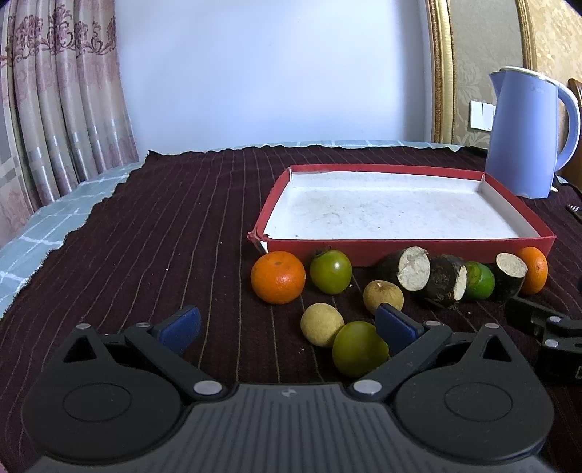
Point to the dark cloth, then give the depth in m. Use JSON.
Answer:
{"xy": [163, 236], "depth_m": 0.312}

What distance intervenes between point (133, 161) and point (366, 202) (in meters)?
1.142

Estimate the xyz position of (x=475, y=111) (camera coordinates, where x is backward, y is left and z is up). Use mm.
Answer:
(-626, -581, 407)

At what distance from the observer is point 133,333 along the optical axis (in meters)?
0.081

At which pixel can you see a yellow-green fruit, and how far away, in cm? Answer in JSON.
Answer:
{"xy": [358, 348], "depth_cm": 14.0}

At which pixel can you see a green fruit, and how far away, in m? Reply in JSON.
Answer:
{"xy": [331, 271], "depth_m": 0.200}

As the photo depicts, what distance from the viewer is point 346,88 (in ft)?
2.591

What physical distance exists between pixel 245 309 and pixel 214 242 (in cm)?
11.2

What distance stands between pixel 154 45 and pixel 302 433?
1238mm

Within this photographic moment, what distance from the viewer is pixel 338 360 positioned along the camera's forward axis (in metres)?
0.145

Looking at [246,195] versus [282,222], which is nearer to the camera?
[282,222]

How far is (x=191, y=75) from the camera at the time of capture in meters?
0.849

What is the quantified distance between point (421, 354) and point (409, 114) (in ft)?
3.052

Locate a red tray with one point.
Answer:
[398, 245]

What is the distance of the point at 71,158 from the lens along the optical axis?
2.349ft

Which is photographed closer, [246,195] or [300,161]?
[246,195]

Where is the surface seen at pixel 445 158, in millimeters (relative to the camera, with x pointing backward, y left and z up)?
(-501, -339, 181)

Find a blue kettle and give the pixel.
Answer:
(527, 135)

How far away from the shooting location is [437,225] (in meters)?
0.281

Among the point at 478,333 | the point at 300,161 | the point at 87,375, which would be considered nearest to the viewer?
the point at 87,375

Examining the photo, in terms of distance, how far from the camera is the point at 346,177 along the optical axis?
0.374 metres

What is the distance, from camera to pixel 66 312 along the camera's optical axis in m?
0.196
